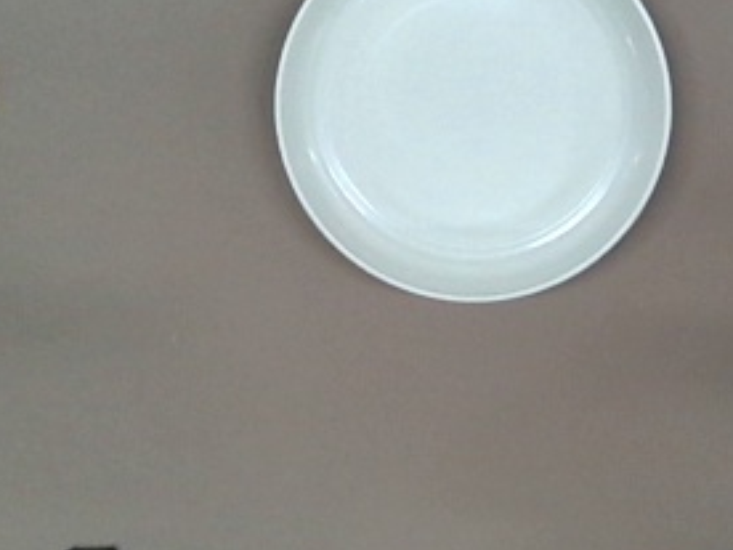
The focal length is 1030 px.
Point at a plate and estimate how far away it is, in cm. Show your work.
Location: (474, 81)
Endpoints: (277, 106), (670, 106)
Size in pixels = 670 − 277 = 393 px
Physical size ≈ 19.8 cm
Distance from the camera = focal length × physical size / size in pixels = 1030 × 19.8 / 393 = 51.9 cm
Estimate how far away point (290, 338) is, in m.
0.57
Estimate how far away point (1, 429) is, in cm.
58.8
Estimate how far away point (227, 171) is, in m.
0.55
